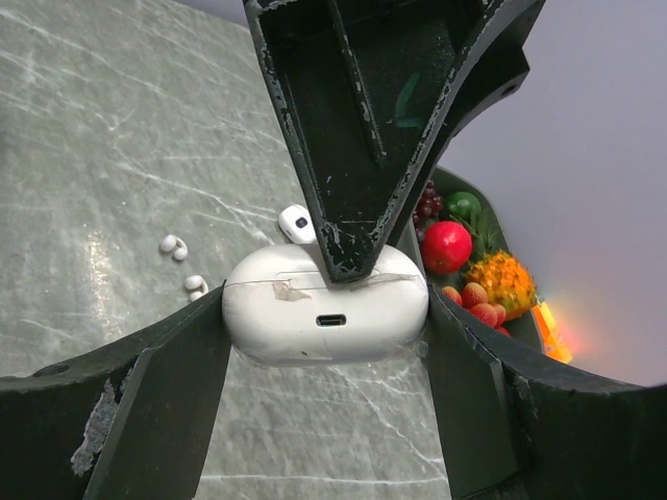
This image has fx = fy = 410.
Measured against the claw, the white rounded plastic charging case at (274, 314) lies left.
